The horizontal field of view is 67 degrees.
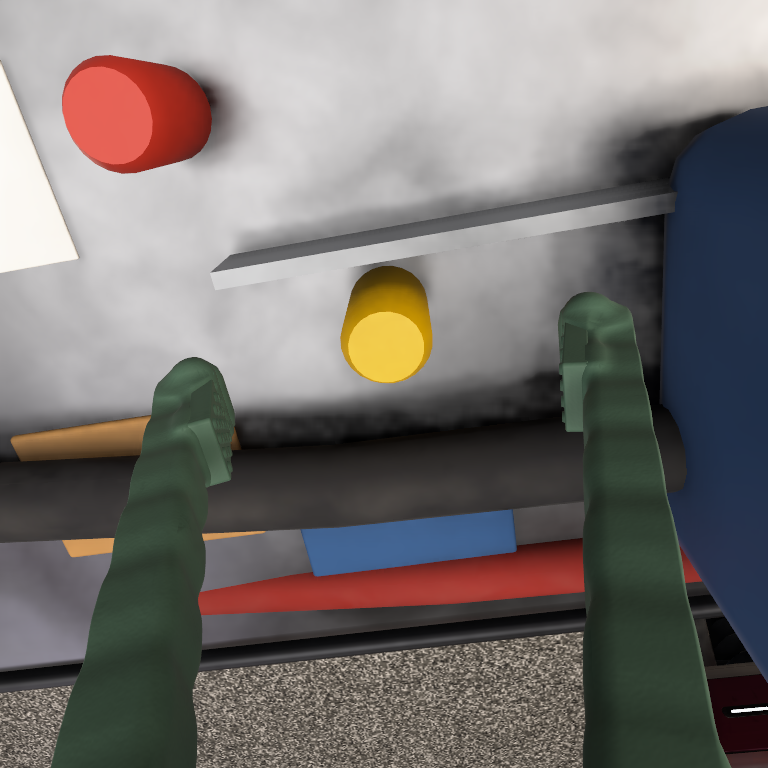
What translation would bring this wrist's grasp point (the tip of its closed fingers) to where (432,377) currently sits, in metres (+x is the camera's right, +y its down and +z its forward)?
(0.025, 0.003, 0.144)

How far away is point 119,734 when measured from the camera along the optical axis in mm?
67

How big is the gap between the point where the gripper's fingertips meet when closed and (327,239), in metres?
0.129

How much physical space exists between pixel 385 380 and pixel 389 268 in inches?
2.56

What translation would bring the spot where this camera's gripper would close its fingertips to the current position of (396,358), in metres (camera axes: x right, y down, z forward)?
(0.004, -0.005, 0.074)

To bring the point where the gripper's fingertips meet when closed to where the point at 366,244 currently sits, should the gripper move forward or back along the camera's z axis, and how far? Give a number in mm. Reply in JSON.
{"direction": "forward", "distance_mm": 81}

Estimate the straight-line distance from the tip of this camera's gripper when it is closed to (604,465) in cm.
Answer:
8.7

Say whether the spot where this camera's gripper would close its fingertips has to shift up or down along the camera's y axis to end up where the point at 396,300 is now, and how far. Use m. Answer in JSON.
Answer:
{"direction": "up", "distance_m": 0.029}

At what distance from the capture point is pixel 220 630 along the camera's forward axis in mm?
403

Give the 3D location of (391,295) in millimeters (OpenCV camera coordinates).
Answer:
(3, -37, 246)

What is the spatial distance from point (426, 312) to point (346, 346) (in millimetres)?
39

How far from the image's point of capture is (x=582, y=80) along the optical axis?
0.834 feet

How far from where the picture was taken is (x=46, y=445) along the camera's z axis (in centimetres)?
33.4

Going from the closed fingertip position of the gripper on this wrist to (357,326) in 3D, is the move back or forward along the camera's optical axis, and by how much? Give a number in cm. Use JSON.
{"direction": "forward", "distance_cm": 6.8}

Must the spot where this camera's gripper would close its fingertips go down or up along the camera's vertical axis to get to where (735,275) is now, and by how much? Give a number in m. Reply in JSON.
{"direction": "up", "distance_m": 0.032}

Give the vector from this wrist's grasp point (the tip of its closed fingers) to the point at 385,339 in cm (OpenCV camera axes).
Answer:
(-0.1, -1.2, 7.1)

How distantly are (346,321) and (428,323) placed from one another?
3.5 centimetres

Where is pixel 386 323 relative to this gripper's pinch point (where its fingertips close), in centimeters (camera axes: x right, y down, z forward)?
(-0.1, -1.9, 6.8)

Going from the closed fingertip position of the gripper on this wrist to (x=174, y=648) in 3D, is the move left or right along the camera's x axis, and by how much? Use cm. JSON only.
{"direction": "left", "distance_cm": 3.1}

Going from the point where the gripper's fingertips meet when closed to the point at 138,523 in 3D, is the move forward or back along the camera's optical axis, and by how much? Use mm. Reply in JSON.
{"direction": "back", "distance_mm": 68}
